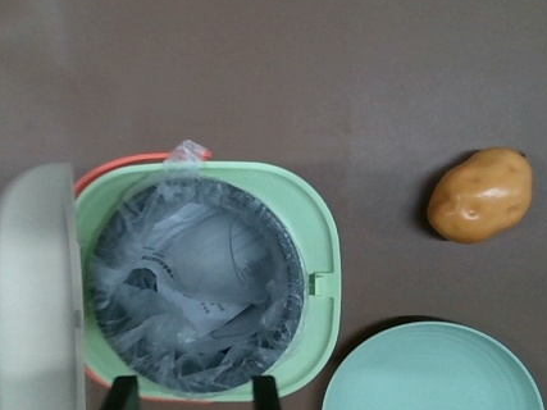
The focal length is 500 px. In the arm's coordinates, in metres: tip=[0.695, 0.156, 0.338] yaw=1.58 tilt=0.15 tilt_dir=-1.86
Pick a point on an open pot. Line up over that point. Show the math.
Open pot: pixel (197, 282)
Going straight down, the gripper lands at: (251, 284)
Error right in the image ≈ -0.034 m
Error up in the image ≈ 0.001 m
Image right, in the arm's axes = (cos(yaw), sin(yaw)) = (cos(1.58), sin(1.58)) = (-0.009, 1.000)
Image up, in the arm's axes = (-sin(yaw), cos(yaw)) = (-1.000, -0.009)
Move = error right × image right + error up × image up = -0.034 × (-0.009, 1.000) + 0.001 × (-1.000, -0.009) = (-0.001, -0.034) m
Target = tip + move = (0.695, 0.156) + (-0.001, -0.034) = (0.694, 0.122) m
Length of the move = √((-0.001)² + (-0.034)²) = 0.034 m
Lined up already (within 0.02 m)? 0.034 ≥ 0.02, so no
